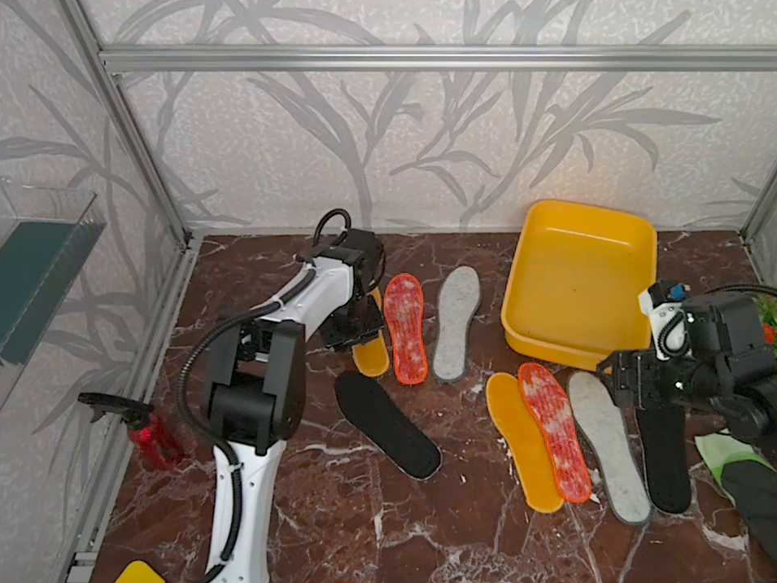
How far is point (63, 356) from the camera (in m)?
0.904
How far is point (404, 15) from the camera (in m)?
0.929
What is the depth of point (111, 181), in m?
1.036
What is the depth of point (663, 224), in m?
1.247
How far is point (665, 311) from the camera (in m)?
0.687
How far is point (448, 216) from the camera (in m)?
1.244
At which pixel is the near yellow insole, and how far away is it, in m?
(505, 401), 0.984 m
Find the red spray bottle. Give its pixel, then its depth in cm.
(158, 453), 90.4 cm
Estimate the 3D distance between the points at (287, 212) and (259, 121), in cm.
22.2
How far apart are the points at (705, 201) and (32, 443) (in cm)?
124.0
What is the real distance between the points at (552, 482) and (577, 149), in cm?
60.3
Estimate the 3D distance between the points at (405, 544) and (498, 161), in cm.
68.9
